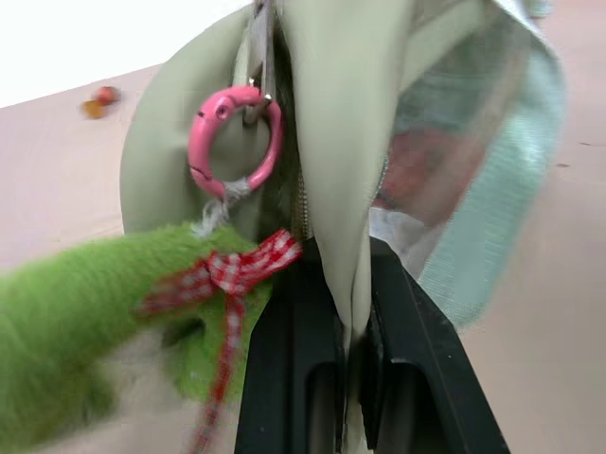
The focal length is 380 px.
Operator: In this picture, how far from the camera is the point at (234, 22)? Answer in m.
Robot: Around 0.086 metres
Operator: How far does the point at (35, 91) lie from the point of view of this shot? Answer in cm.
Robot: Around 57.6 centimetres
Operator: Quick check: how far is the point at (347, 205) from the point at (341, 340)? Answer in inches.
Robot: Around 0.9 inches
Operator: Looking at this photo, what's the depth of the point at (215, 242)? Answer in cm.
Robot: Around 7.1 centimetres
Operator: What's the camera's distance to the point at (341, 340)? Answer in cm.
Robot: Around 6.2 centimetres
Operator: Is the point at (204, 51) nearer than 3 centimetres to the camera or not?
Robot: No
